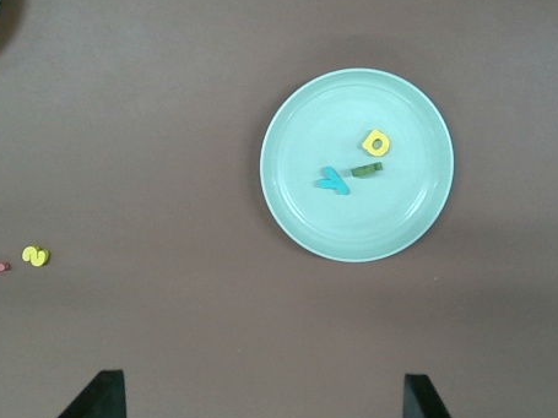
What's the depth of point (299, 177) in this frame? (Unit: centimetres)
50.5 centimetres from the camera.
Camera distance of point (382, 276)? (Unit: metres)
0.529 metres.
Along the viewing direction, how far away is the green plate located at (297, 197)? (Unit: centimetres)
It's roughly 50.8 centimetres from the lens.
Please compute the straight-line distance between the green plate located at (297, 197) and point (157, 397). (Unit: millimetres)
Roughly 296 millimetres.
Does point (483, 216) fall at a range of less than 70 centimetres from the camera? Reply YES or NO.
YES.
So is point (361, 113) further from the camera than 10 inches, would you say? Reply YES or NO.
YES.
